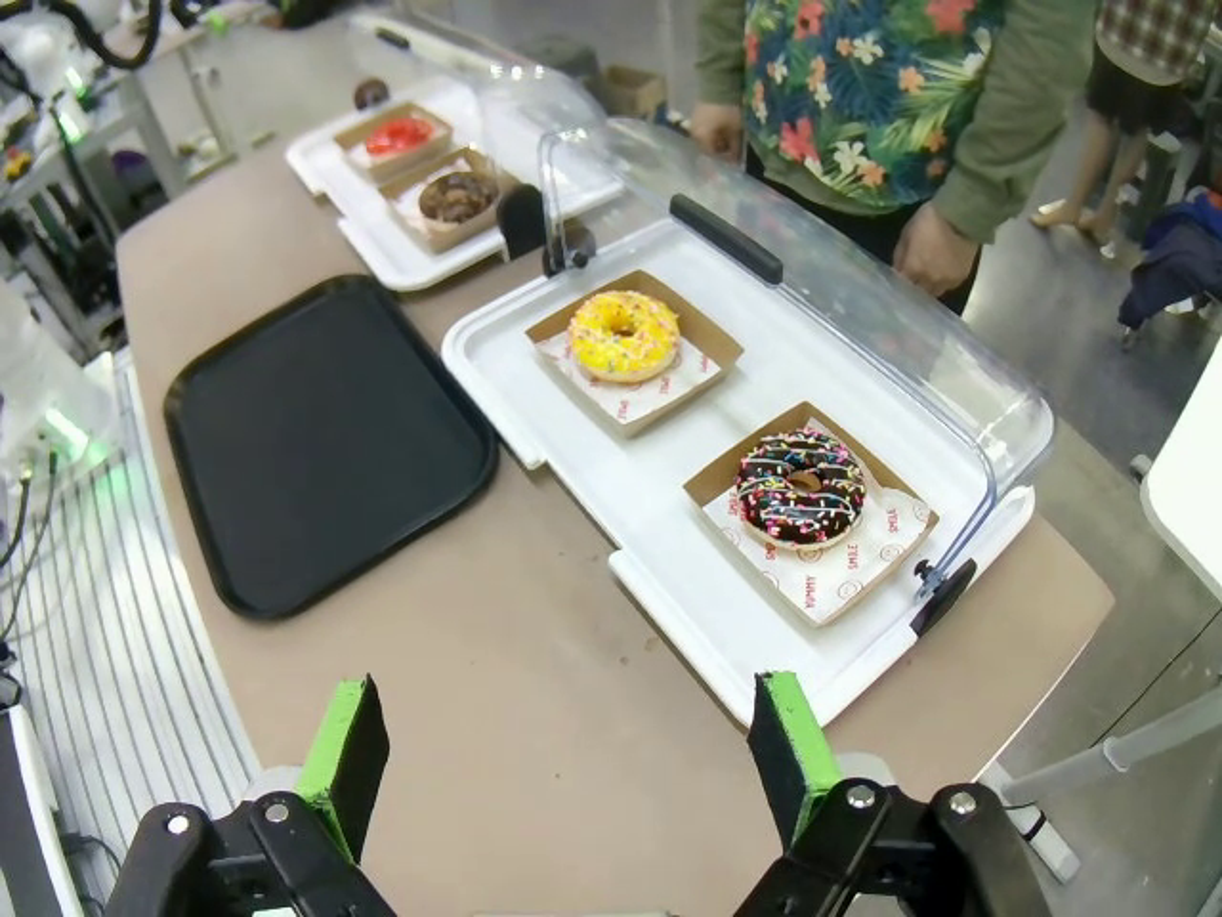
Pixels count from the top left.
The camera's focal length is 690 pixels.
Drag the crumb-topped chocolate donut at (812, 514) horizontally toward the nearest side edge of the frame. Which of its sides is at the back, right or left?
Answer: Left
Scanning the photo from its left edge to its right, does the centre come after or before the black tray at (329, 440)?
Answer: After
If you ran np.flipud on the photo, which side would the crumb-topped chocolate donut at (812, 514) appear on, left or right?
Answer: Right
